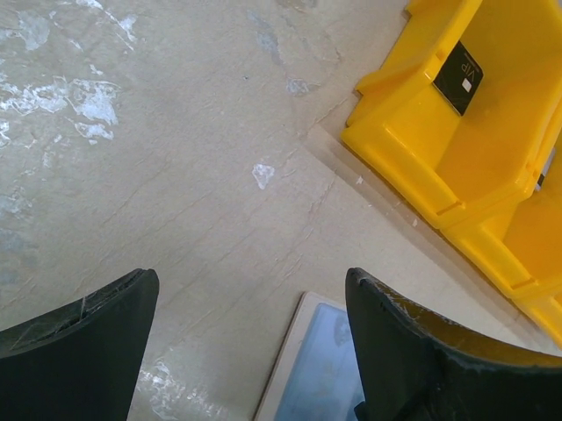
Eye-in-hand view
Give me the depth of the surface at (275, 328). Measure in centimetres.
That's 26.8 cm.
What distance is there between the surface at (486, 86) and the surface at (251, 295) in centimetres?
About 28.5 cm apart.
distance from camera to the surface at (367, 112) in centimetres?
24.9 cm or so.
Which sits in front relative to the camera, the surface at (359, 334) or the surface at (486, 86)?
It's the surface at (359, 334).
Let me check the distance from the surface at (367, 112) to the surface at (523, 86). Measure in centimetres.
Around 16.1 cm.
